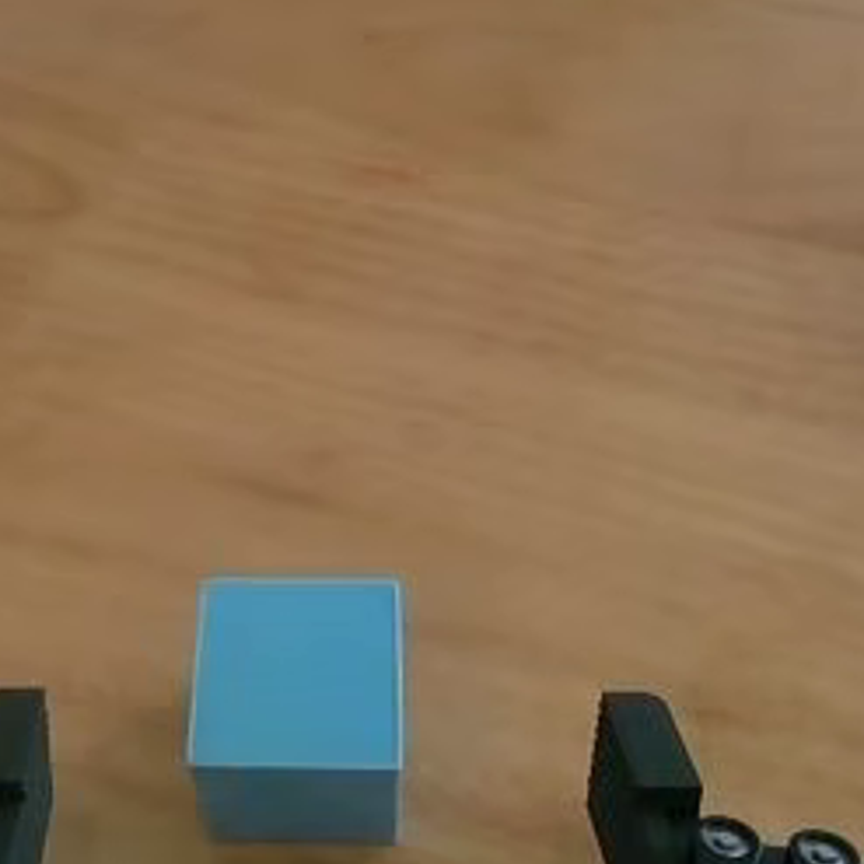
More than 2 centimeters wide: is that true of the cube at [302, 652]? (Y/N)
Y.
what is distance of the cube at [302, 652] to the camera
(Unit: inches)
7.9 inches.
